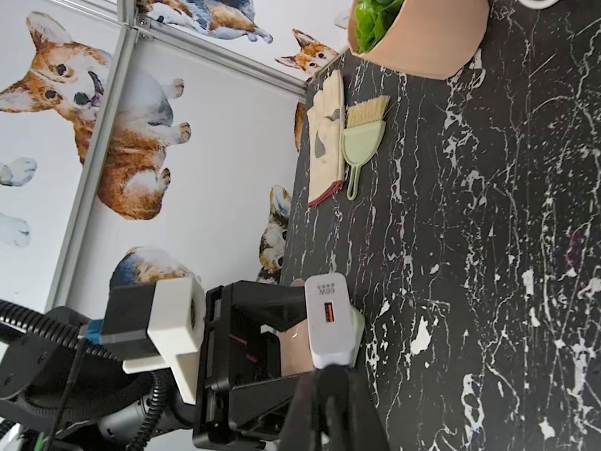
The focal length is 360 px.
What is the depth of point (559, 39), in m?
0.33
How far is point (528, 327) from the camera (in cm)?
30.3
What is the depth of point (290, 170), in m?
0.95
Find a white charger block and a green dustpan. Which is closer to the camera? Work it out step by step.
White charger block: pixel (328, 303), depth: about 23.0 cm
Green dustpan: pixel (363, 138), depth: about 60.4 cm
Depths: 23.0 < 60.4
Closer: white charger block
